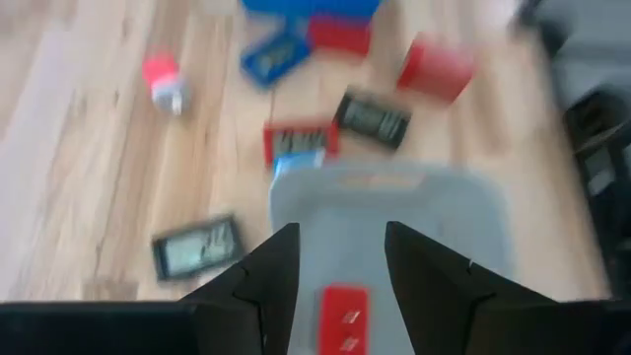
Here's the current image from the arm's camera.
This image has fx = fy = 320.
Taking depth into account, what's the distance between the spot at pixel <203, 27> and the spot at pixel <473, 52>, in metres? They're about 0.280 metres apart.
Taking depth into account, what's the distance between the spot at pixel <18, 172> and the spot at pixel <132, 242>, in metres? They're about 0.115 metres apart.
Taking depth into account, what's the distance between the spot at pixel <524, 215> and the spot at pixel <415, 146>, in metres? They're about 0.110 metres apart.
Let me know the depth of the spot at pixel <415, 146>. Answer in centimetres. It's about 29.0 centimetres away.
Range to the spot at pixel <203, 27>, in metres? Around 0.320 metres.
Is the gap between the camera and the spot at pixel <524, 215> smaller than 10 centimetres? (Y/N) N.
